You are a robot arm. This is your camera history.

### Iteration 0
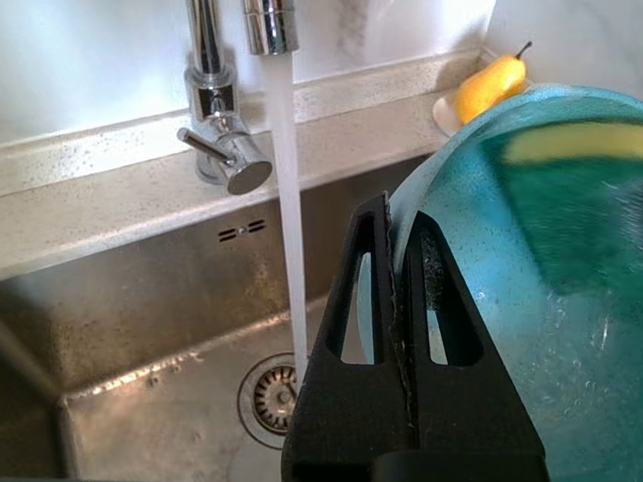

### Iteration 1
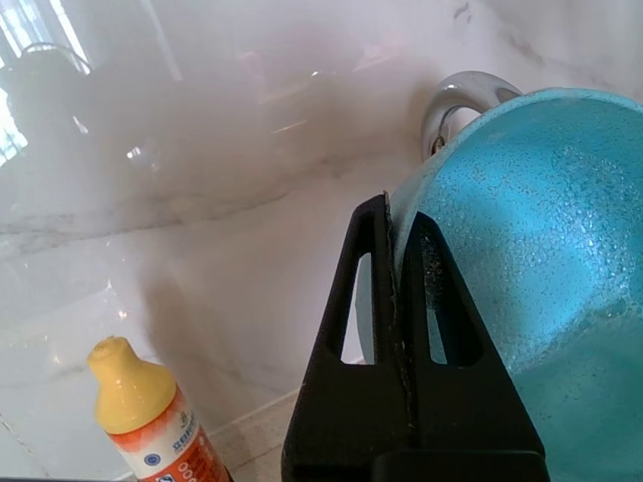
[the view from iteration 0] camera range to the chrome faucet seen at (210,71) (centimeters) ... 42.6
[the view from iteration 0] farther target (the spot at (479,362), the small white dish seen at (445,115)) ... small white dish seen at (445,115)
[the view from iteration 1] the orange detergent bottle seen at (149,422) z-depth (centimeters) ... 35.2
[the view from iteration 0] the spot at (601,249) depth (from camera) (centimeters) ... 15.7
